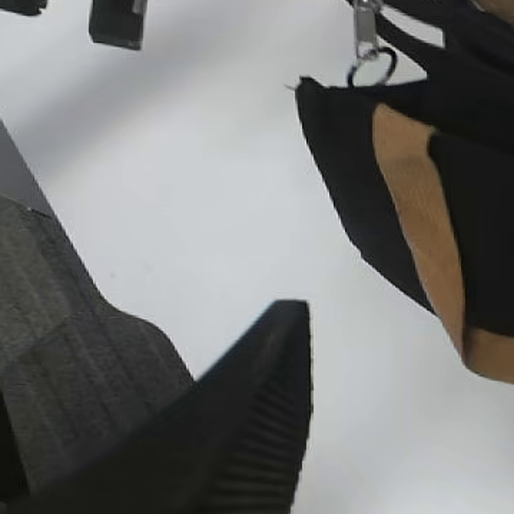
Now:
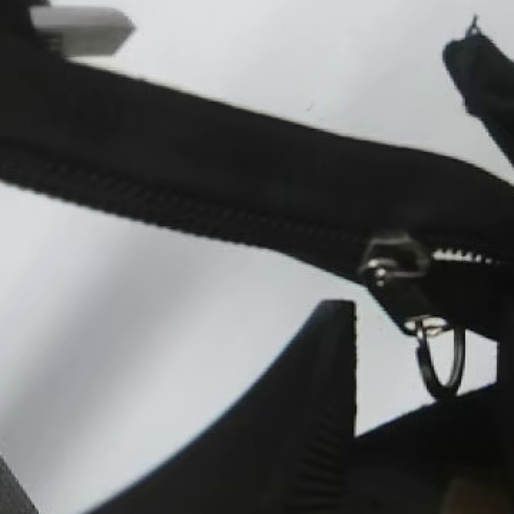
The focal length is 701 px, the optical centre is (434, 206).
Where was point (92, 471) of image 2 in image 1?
[88, 182]
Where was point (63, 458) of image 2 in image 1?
[66, 170]
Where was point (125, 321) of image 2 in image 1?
[140, 89]
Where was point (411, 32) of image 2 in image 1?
out of view
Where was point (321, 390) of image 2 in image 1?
on the gripper
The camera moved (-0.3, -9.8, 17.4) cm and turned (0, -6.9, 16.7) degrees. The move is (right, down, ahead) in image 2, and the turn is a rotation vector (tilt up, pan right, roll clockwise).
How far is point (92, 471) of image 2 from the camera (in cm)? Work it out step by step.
In image 1: (88, 182)
Lens distortion: small
Corrected for the turn = (88, 182) rotated by (0, 6.9, -16.7) degrees = (194, 267)
Disparity in y = 267 − 471 = -204 px
Pixels from centre = 267 − 206 = 61 px
Depth = (focal length × move down − pixels from centre × move ahead) / disparity = (701 × (-9.8) − 61 × 17.4) / (-204) = (-6869.8 − 1061.4) / (-204) = -7931.2 / (-204) = 38.9 cm
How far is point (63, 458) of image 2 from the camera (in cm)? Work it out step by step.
In image 1: (66, 170)
Lens distortion: small
Corrected for the turn = (66, 170) rotated by (0, 6.9, -16.7) degrees = (172, 262)
Disparity in y = 262 − 458 = -196 px
Pixels from centre = 262 − 206 = 56 px
Depth = (focal length × move down − pixels from centre × move ahead) / disparity = (701 × (-9.8) − 56 × 17.4) / (-196) = (-6869.8 − 974.4) / (-196) = -7844.2 / (-196) = 40.0 cm
